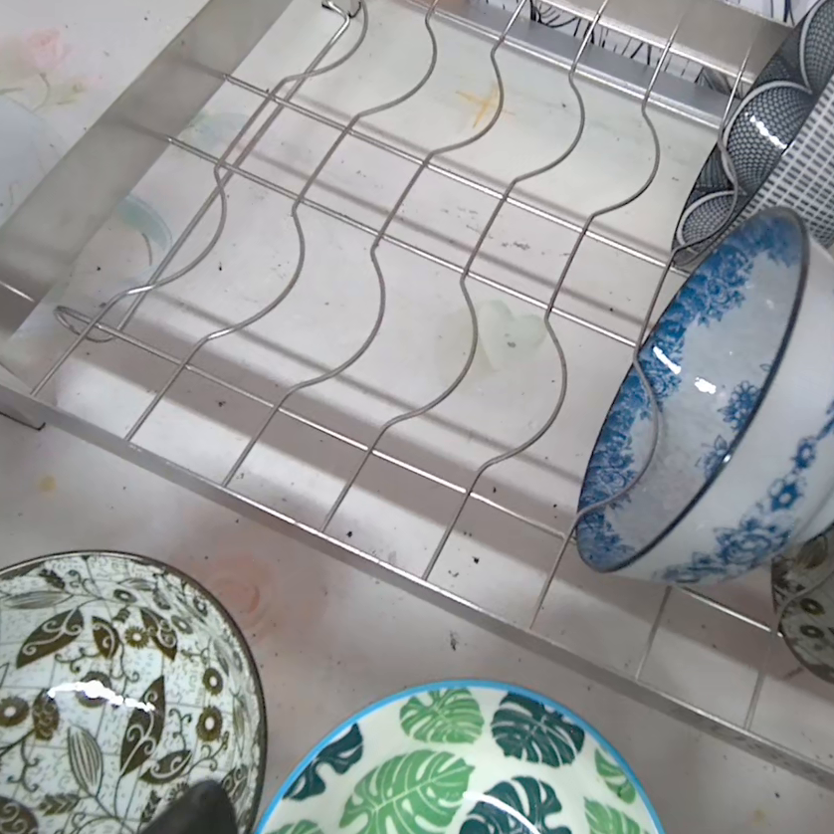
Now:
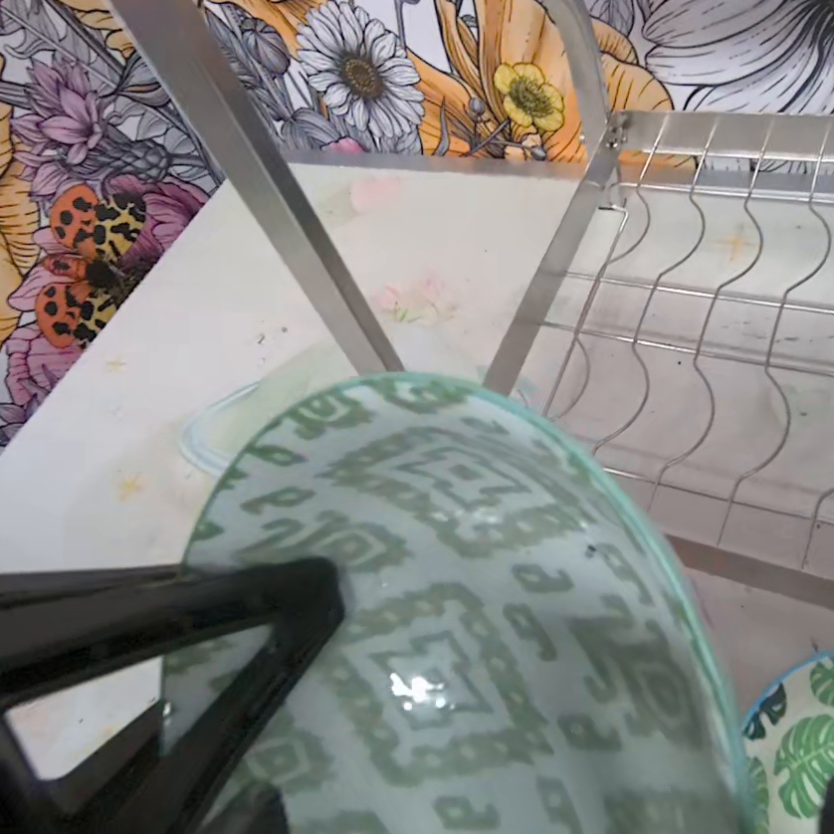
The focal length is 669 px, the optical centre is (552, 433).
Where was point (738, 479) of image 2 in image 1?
[409, 414]
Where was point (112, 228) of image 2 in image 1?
out of view
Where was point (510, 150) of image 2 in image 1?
out of view
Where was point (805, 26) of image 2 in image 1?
out of view
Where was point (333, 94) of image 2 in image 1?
out of view
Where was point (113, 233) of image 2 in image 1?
out of view
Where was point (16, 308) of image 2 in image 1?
out of view
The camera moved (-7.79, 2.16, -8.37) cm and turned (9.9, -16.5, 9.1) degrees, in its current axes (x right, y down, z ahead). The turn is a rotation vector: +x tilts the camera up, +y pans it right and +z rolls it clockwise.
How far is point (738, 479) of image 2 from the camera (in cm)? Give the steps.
Match in image 1: (409, 414)
Lens distortion: small
Without the rotation = (409, 414) rotated by (-9.9, 16.5, -9.1) degrees = (611, 537)
Shift in x = 611 - 738 = -127 px
Pixels from centre = 611 - 552 = 59 px
Depth = (focal length * move right - pixels from centre * move ahead) / shift = (669 * (-7.79) - 59 * (-8.37)) / (-127) = (-5211.51 - (-493.83)) / (-127) = -4717.68 / (-127) = 37.1 cm
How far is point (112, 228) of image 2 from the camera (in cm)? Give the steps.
Match in image 1: out of view, so can't triangulate
Estimated depth: about 63.9 cm
